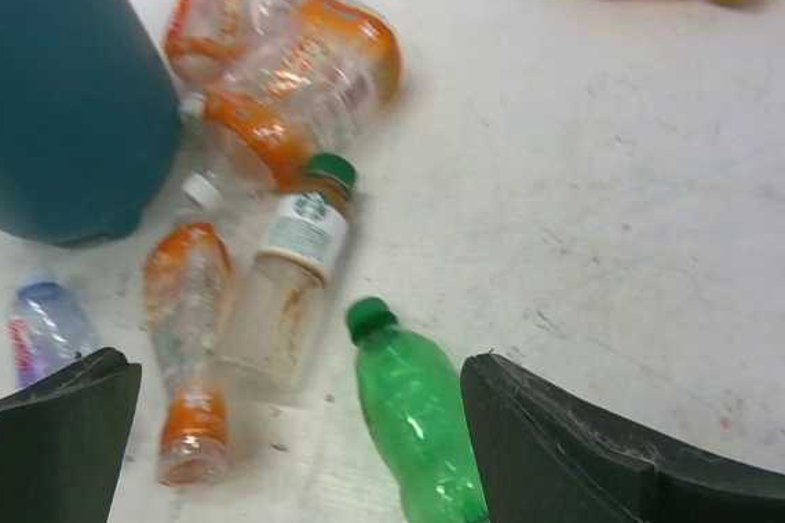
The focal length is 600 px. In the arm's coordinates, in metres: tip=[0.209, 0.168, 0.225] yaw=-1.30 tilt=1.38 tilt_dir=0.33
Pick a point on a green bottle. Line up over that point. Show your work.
Green bottle: at (408, 377)
Where the gripper would land: (410, 487)
Offset right in the picture ≈ 0.003 m
Offset up in the picture ≈ 0.058 m
Picture right, in the arm's axes = (cos(yaw), sin(yaw)) = (cos(-1.30), sin(-1.30)) = (0.267, -0.964)
Picture up, in the arm's axes = (-sin(yaw), cos(yaw)) = (0.964, 0.267)
Move = offset right * picture right + offset up * picture up = 0.003 * (0.267, -0.964) + 0.058 * (0.964, 0.267) = (0.057, 0.013) m
Goal = tip + move = (0.209, 0.168) + (0.057, 0.013) = (0.266, 0.181) m
Distance to move = sqrt(0.057^2 + 0.013^2) = 0.058 m
Lined up before the move (within 0.02 m)? 0.058 >= 0.02, so no
